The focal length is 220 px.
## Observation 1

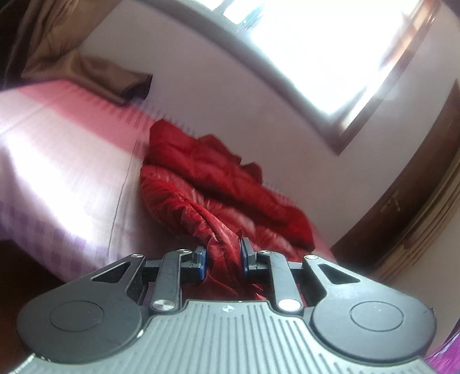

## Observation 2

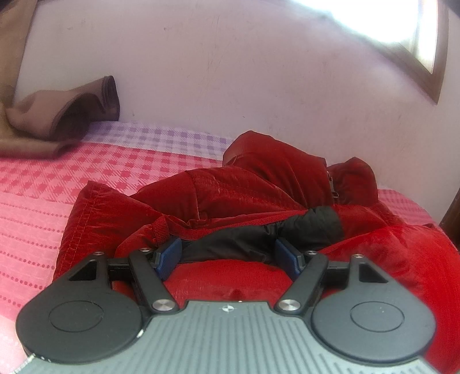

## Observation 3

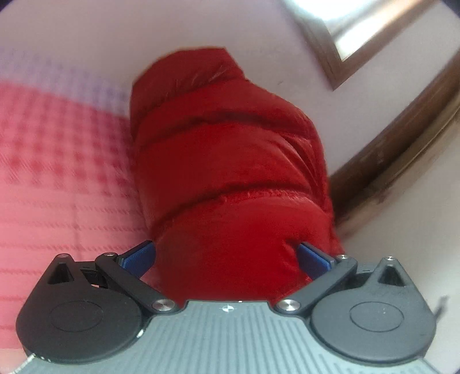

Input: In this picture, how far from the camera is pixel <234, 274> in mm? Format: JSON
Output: {"result_mm": 126}
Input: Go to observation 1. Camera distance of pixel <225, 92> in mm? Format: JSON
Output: {"result_mm": 699}
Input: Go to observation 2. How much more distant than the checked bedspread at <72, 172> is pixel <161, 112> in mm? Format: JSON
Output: {"result_mm": 173}
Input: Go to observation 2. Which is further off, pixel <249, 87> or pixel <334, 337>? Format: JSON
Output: {"result": "pixel <249, 87>"}
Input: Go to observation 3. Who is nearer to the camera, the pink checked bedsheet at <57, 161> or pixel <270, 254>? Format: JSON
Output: {"result": "pixel <270, 254>"}
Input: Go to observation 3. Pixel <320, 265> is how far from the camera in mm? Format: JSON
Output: {"result_mm": 102}
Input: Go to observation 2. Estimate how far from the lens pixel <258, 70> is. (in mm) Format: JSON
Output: {"result_mm": 350}
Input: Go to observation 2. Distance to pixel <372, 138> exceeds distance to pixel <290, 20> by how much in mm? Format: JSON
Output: {"result_mm": 110}
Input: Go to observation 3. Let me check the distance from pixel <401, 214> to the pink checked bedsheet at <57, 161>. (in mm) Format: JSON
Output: {"result_mm": 1637}
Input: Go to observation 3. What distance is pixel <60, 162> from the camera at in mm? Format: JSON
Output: {"result_mm": 174}
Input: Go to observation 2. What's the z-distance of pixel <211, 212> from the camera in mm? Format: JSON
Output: {"result_mm": 167}
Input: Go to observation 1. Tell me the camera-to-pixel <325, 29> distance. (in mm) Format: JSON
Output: {"result_mm": 657}
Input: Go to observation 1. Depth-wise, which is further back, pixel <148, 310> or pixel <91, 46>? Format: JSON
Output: {"result": "pixel <91, 46>"}
